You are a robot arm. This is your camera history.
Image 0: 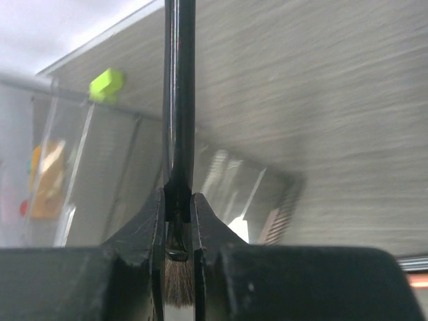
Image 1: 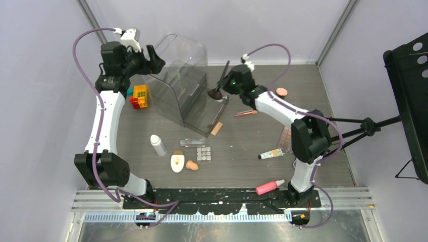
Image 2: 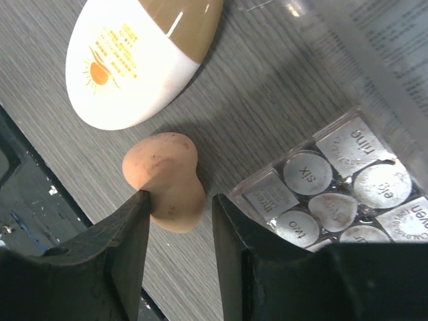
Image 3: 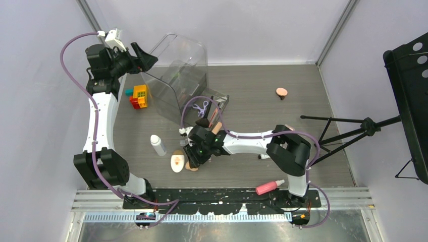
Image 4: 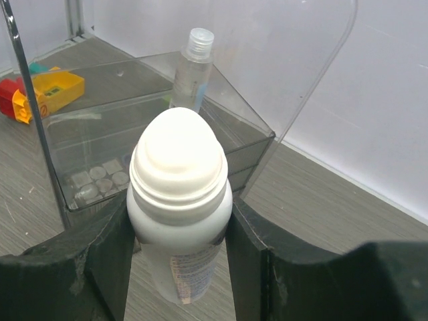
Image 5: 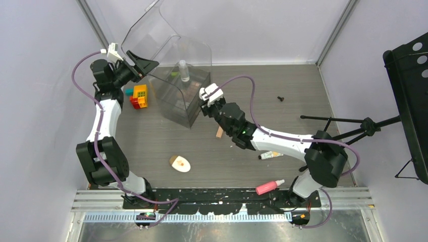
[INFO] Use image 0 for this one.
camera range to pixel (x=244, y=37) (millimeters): 333
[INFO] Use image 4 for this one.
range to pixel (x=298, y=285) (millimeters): 54
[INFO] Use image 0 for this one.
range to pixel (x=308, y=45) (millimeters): 293
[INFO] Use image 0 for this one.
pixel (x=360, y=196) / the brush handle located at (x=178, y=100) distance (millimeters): 207
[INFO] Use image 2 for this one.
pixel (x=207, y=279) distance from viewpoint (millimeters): 187
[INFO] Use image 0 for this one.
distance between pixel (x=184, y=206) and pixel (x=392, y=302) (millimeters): 101
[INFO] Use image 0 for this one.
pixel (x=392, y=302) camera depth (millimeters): 32
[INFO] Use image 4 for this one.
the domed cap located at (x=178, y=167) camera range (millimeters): 93
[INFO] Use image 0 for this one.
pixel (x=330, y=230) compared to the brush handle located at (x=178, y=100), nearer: brush handle located at (x=178, y=100)
